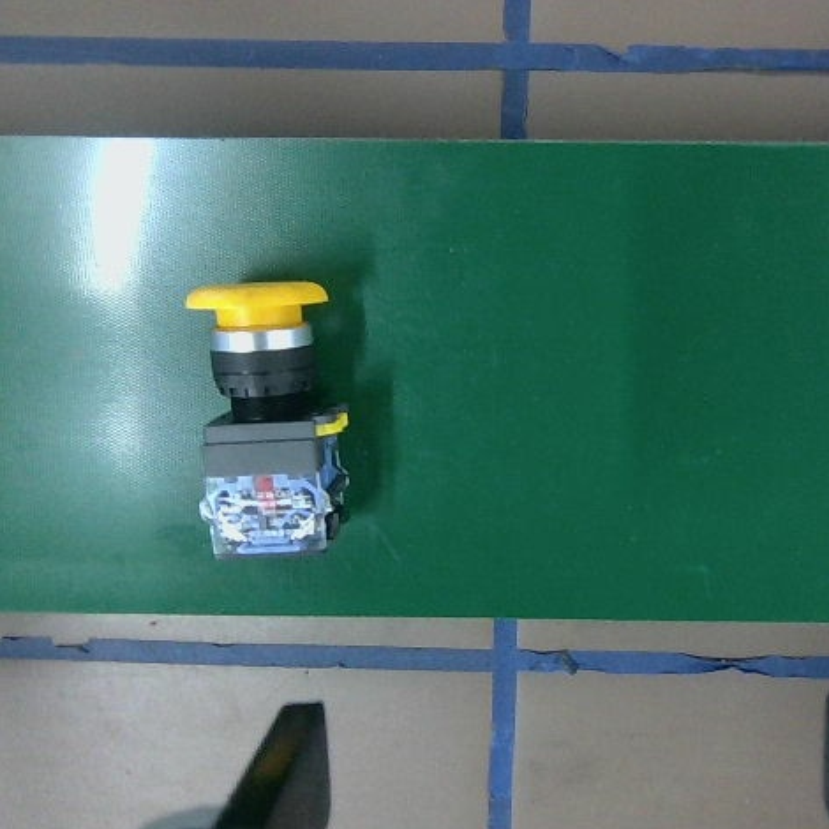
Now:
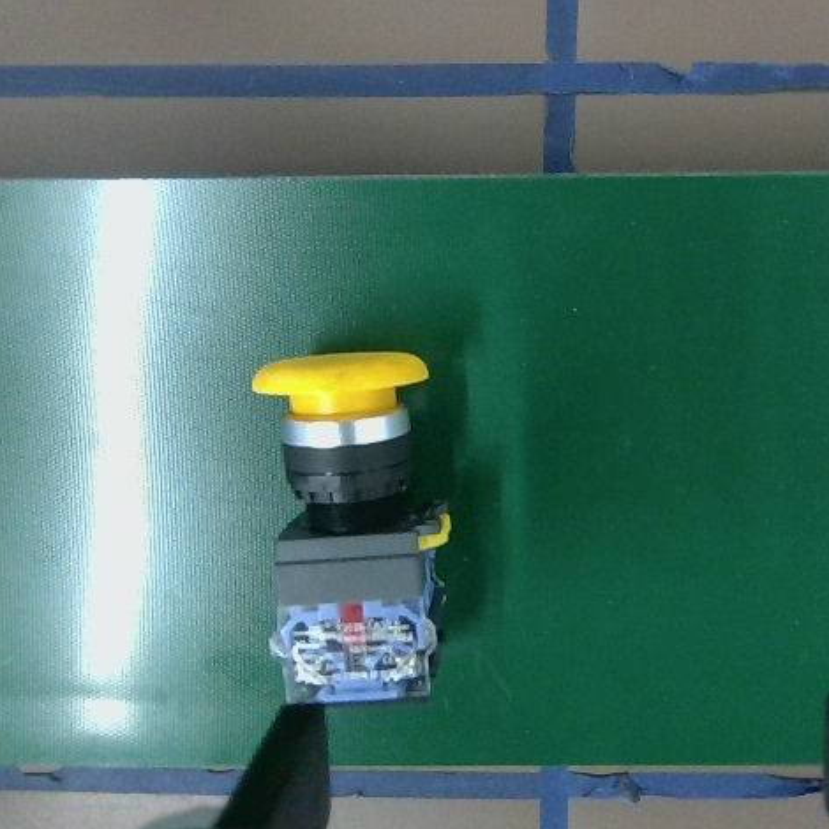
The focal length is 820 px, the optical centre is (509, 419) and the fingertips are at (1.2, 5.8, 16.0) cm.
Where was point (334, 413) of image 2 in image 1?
[249, 325]
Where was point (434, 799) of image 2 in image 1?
[404, 671]
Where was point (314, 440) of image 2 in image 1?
[234, 346]
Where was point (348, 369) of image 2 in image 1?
[257, 290]
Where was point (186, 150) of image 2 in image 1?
[185, 111]
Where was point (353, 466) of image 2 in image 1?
[263, 367]
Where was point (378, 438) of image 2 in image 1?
[284, 346]
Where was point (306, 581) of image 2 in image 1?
[227, 458]
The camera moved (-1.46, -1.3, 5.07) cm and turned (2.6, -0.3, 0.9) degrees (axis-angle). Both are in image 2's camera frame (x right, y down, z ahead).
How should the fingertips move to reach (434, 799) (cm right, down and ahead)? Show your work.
Same point in image 1: (404, 671)
Lens distortion: small
With the camera's turn undone = (404, 671) rotated by (-2.6, 0.3, -0.9) degrees = (411, 714)
Shift in y = 714 - 799 = -85 px
Pixels from centre = 714 - 419 = 295 px
Depth = (focal length * move down - pixels from centre * move ahead) / shift = (820 * (-1.3) - 295 * 5.07) / (-85) = (-1066 - 1495.65) / (-85) = -2561.65 / (-85) = 30.1 cm
Right of the camera = (x - centre x) * depth / focal length = (434 - 509) * 30.1 / 820 = -2.8 cm
Down from the camera = (y - centre y) * depth / focal length = (799 - 419) * 30.1 / 820 = 13.9 cm
From the fingertips = (right, down, depth) - fingertips = (-2.8, 13.9, 30.1) - (1.2, 5.8, 16.0) = (-4.0, 8.1, 14.1) cm
Between the fingers? no
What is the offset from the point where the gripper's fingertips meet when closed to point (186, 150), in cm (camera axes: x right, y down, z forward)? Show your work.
Same point in image 1: (185, 111)
Lens distortion: small
With the camera's turn undone = (185, 111) rotated by (-2.6, 0.3, -0.9) degrees = (191, 158)
Shift in y = 158 - 150 = 8 px, too small to triangulate
Estimated depth ~ 26.7 cm
Right of the camera = (x - centre x) * depth / focal length = (186 - 509) * 26.7 / 820 = -10.5 cm
Down from the camera = (y - centre y) * depth / focal length = (150 - 419) * 26.7 / 820 = -8.8 cm
From the fingertips = (right, down, depth) - fingertips = (-10.5, -8.8, 26.7) - (1.2, 5.8, 16.0) = (-11.7, -14.6, 10.7) cm
Between the fingers? no
